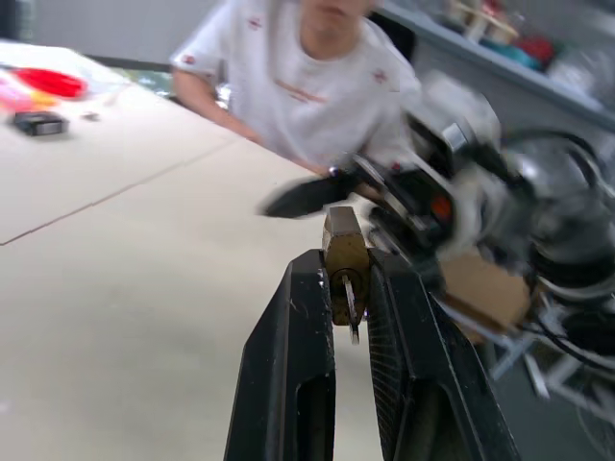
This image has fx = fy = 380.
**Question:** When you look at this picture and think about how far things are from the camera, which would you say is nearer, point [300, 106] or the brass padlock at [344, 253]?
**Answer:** the brass padlock at [344, 253]

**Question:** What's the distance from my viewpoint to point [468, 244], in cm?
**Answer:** 20.3 cm

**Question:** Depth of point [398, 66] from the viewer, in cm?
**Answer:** 76.0 cm

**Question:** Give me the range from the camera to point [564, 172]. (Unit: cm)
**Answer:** 24.0 cm

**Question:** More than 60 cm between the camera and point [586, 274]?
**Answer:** nope

